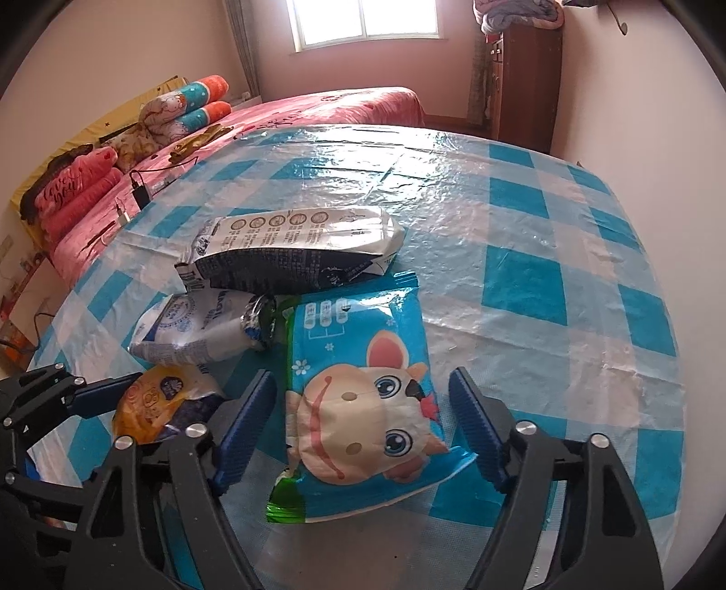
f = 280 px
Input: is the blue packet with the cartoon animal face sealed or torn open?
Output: It looks sealed.
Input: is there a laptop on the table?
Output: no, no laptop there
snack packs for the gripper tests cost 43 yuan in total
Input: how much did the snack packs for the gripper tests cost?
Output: 43 yuan
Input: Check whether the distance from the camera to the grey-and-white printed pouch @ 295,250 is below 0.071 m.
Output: no
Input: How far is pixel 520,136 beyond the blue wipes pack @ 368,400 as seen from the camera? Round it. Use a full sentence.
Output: Seen from the camera, pixel 520,136 lies further off than the blue wipes pack @ 368,400 by about 1.04 m.
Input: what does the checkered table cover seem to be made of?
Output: It looks like shiny plastic sheeting.
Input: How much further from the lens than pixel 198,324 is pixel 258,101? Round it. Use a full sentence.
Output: The additional distance from the camera to pixel 258,101, beyond pixel 198,324, is 2.05 m.
